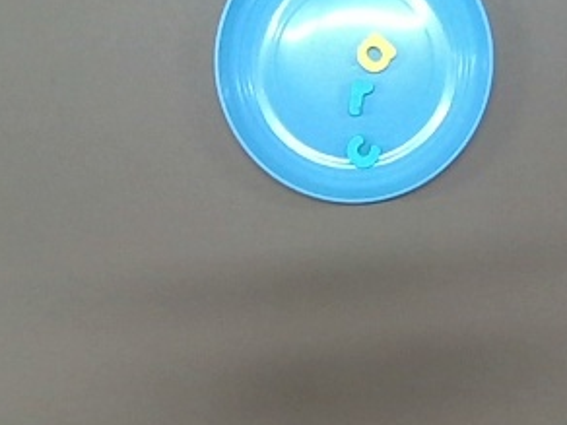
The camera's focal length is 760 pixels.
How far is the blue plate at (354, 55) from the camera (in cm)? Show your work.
True span ≈ 19.7 cm
Edges: (216, 61), (492, 61)
Span in the image = 492 − 216 = 276 px
Depth = focal length × true span / span in the image = 760 × 19.7 / 276 = 54.2 cm
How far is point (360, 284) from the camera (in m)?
0.593
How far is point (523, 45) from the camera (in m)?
0.553
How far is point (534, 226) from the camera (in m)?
0.579
